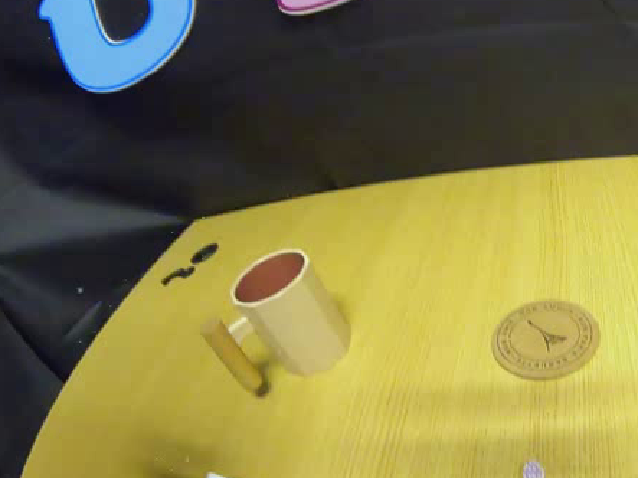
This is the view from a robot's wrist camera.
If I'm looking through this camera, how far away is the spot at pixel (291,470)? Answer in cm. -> Close to 33.1 cm.
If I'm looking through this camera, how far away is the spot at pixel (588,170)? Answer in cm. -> Close to 54.1 cm.
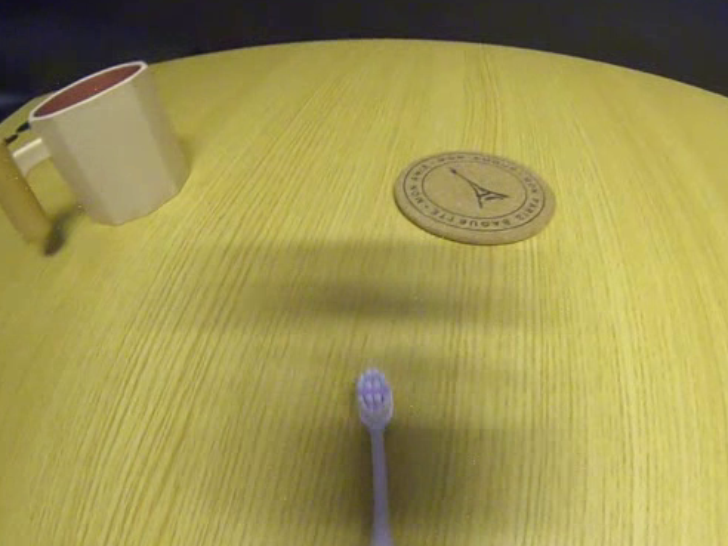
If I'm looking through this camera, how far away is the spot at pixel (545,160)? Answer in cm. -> Close to 30.2 cm.
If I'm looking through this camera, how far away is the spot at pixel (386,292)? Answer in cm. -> Close to 22.2 cm.
